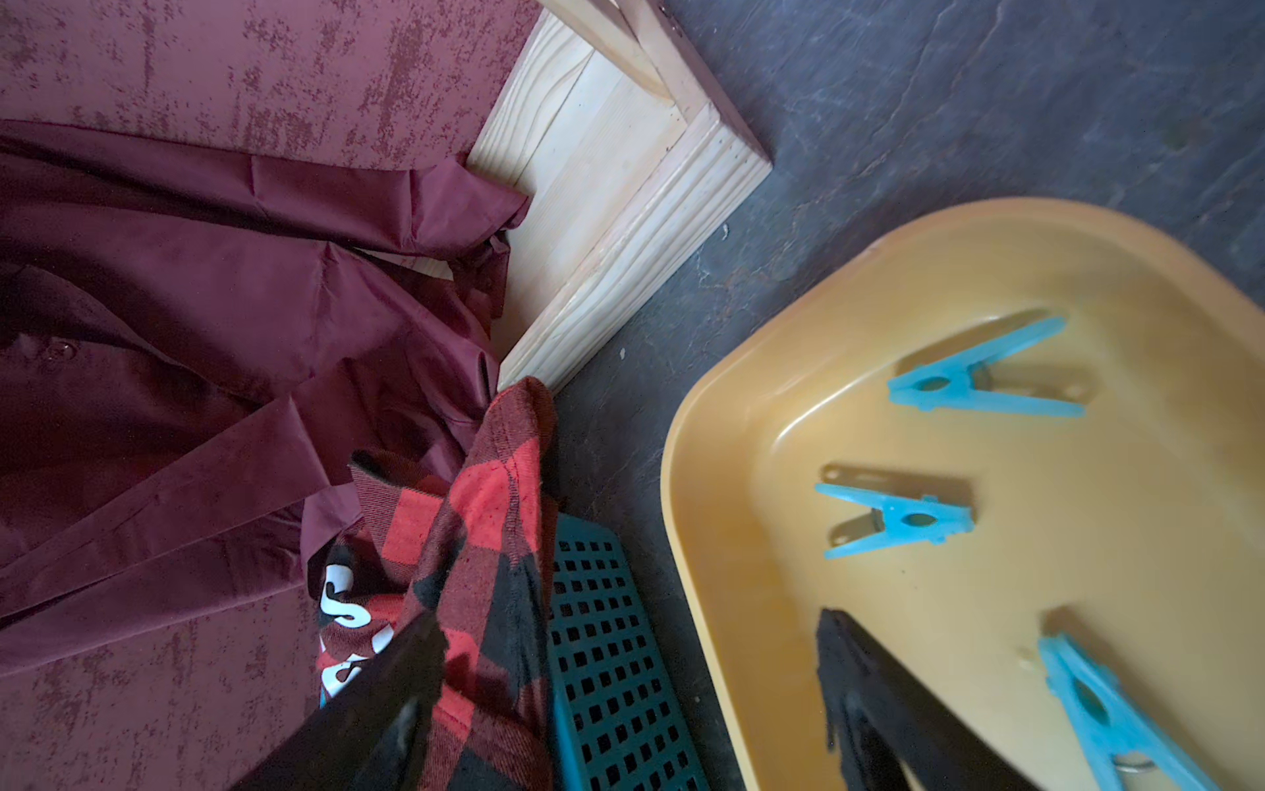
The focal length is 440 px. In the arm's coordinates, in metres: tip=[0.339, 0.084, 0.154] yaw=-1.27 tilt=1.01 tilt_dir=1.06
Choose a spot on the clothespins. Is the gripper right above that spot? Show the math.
Clothespins: at (897, 519)
Spot straight below the gripper: (872, 564)
Offset right in the picture ~ 0.014 m
Offset up in the picture ~ 0.019 m
Picture right, in the arm's axes = (cos(yaw), sin(yaw)) = (cos(-1.27), sin(-1.27)) = (0.296, -0.955)
Picture up, in the arm's axes = (-sin(yaw), cos(yaw)) = (0.955, 0.296)
Move = offset right * picture right + offset up * picture up = 0.014 * (0.296, -0.955) + 0.019 * (0.955, 0.296) = (0.022, -0.008) m
Target = tip + move = (0.339, 0.084) + (0.022, -0.008) = (0.361, 0.076) m
Length of the move = sqrt(0.022**2 + (-0.008)**2) = 0.023 m
Lined up (within 0.02 m)? 0.023 >= 0.02, so no
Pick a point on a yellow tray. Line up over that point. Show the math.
Yellow tray: at (808, 410)
Spot straight below the gripper: (872, 564)
Offset right in the picture ~ -0.020 m
Offset up in the picture ~ 0.063 m
Picture right, in the arm's axes = (cos(yaw), sin(yaw)) = (cos(-1.27), sin(-1.27)) = (0.296, -0.955)
Picture up, in the arm's axes = (-sin(yaw), cos(yaw)) = (0.955, 0.296)
Move = offset right * picture right + offset up * picture up = -0.020 * (0.296, -0.955) + 0.063 * (0.955, 0.296) = (0.054, 0.038) m
Target = tip + move = (0.339, 0.084) + (0.054, 0.038) = (0.393, 0.122) m
Length of the move = sqrt(0.054**2 + 0.038**2) = 0.066 m
Lined up before the move (within 0.02 m)? 0.066 >= 0.02, so no
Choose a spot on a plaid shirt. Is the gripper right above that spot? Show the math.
Plaid shirt: at (492, 492)
Spot straight below the gripper: (872, 564)
Offset right in the picture ~ -0.108 m
Offset up in the picture ~ 0.026 m
Picture right, in the arm's axes = (cos(yaw), sin(yaw)) = (cos(-1.27), sin(-1.27)) = (0.296, -0.955)
Picture up, in the arm's axes = (-sin(yaw), cos(yaw)) = (0.955, 0.296)
Move = offset right * picture right + offset up * picture up = -0.108 * (0.296, -0.955) + 0.026 * (0.955, 0.296) = (-0.007, 0.111) m
Target = tip + move = (0.339, 0.084) + (-0.007, 0.111) = (0.332, 0.195) m
Length of the move = sqrt((-0.007)**2 + 0.111**2) = 0.111 m
Lined up (within 0.02 m)? 0.111 >= 0.02, so no
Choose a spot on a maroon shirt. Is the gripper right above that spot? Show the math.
Maroon shirt: at (205, 288)
Spot straight below the gripper: (872, 564)
Offset right in the picture ~ -0.386 m
Offset up in the picture ~ 0.168 m
Picture right, in the arm's axes = (cos(yaw), sin(yaw)) = (cos(-1.27), sin(-1.27)) = (0.296, -0.955)
Picture up, in the arm's axes = (-sin(yaw), cos(yaw)) = (0.955, 0.296)
Move = offset right * picture right + offset up * picture up = -0.386 * (0.296, -0.955) + 0.168 * (0.955, 0.296) = (0.046, 0.418) m
Target = tip + move = (0.339, 0.084) + (0.046, 0.418) = (0.385, 0.502) m
Length of the move = sqrt(0.046**2 + 0.418**2) = 0.421 m
Lined up (within 0.02 m)? 0.421 >= 0.02, so no
